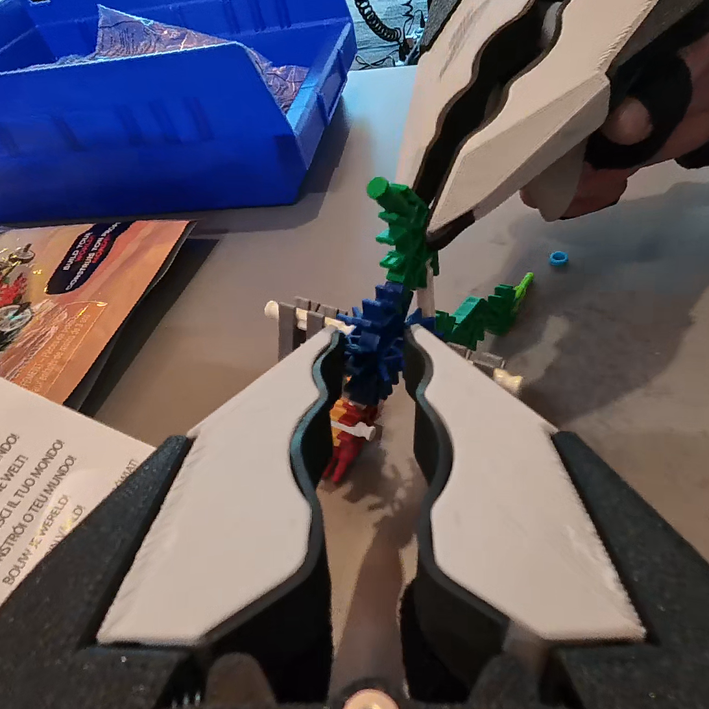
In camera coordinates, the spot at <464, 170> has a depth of 152 millimeters.
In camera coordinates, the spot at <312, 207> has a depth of 365 millimeters.
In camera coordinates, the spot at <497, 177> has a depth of 152 millimeters.
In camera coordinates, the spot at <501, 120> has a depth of 152 millimeters.
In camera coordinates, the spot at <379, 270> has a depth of 304 millimeters.
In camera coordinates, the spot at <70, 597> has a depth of 67 millimeters.
